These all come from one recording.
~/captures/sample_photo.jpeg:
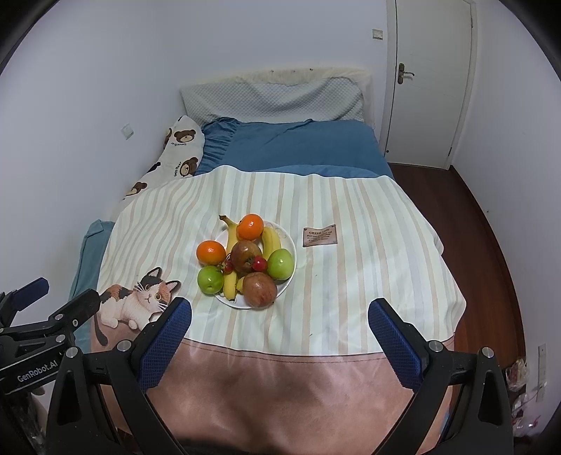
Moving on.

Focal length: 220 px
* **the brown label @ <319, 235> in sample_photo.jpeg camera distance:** 490mm.
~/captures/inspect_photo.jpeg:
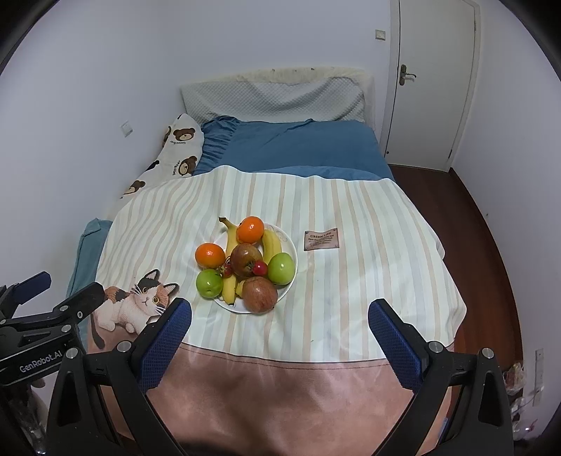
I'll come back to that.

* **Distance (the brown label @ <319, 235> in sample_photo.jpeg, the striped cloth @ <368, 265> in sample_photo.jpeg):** 134mm.
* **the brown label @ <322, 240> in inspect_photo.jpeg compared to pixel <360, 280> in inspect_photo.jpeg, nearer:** Pixel <360, 280> in inspect_photo.jpeg.
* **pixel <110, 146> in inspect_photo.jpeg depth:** 961mm.
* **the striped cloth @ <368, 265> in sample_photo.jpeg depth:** 415mm.
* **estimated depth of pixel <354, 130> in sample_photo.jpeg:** 1460mm.
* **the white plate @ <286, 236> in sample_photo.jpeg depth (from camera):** 501mm.
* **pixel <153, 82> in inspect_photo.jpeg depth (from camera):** 1106mm.
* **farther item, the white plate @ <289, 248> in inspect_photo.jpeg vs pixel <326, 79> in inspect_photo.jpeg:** Pixel <326, 79> in inspect_photo.jpeg.
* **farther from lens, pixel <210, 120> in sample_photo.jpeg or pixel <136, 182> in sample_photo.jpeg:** Pixel <210, 120> in sample_photo.jpeg.
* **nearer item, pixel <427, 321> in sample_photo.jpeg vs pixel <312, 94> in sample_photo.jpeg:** Pixel <427, 321> in sample_photo.jpeg.
